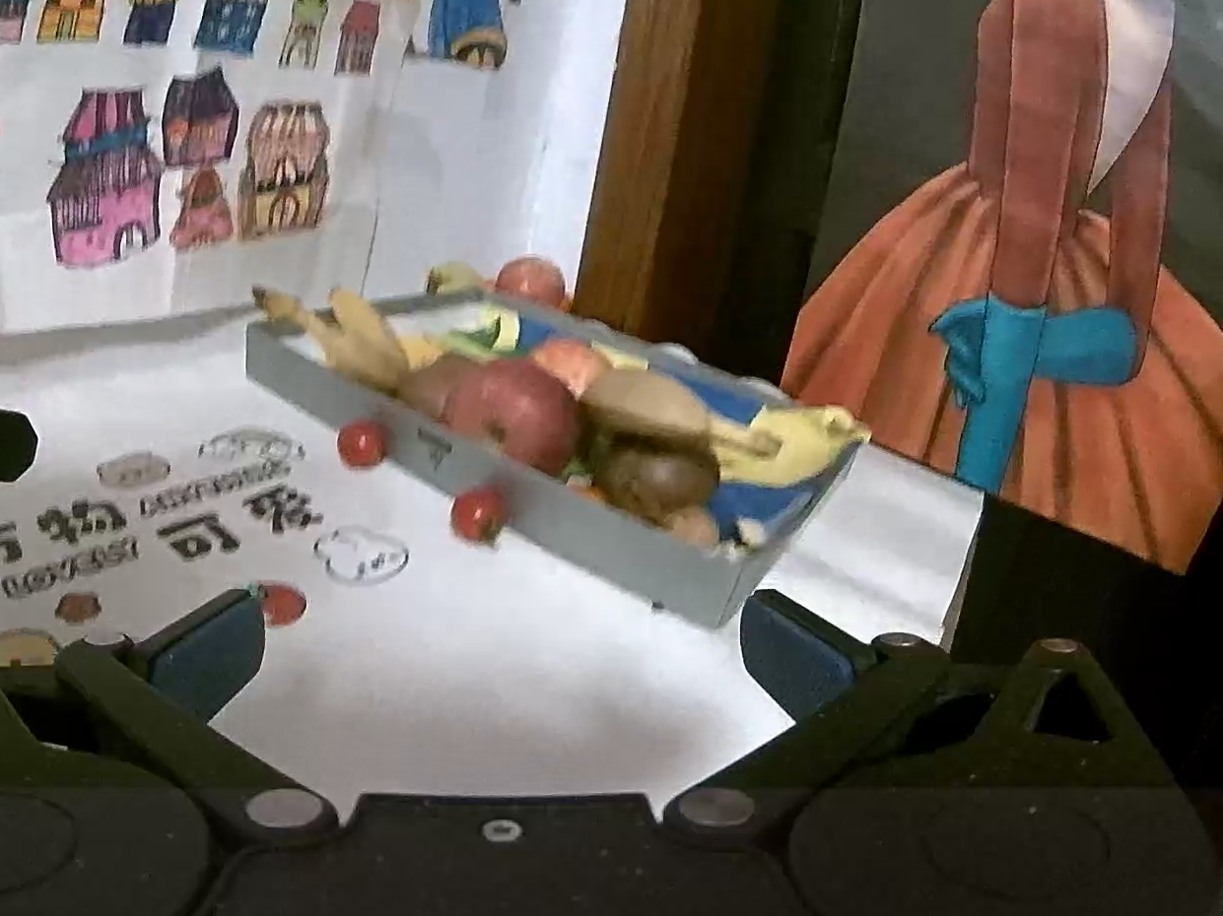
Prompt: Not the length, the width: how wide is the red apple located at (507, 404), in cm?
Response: 4.5 centimetres

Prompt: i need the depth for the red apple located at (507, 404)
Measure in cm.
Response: 35.5 centimetres

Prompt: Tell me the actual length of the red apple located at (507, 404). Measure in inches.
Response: 2.6 inches

